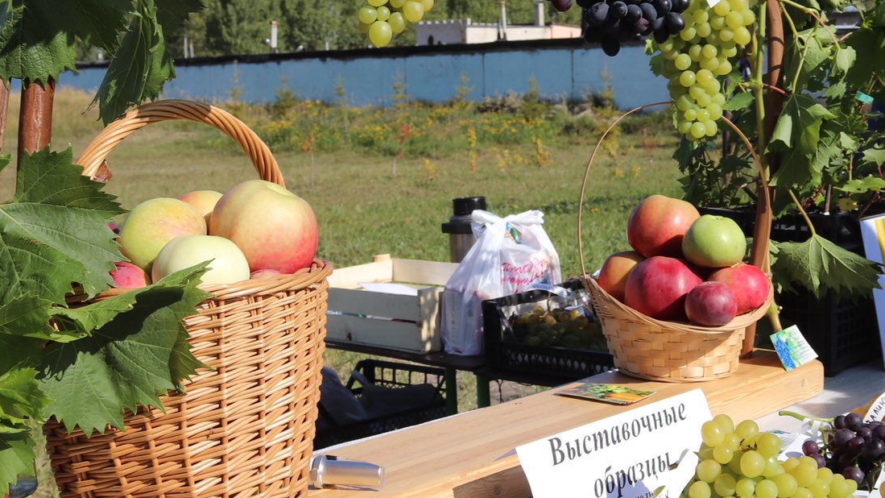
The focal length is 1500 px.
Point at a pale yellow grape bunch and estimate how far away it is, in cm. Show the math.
Position in the image: (757, 486)
Edges: (691, 481), (856, 496)
Apparent size = √((856 − 691)² + (496 − 481)²) = 166 px
Real size ≈ 16.8 cm
Distance = focal length × real size / apparent size = 1500 × 16.8 / 166 = 151.8 cm
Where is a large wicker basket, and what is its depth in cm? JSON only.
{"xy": [217, 413], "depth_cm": 134.2}
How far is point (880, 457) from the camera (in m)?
1.64
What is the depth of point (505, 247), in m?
2.56
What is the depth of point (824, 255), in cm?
211.4
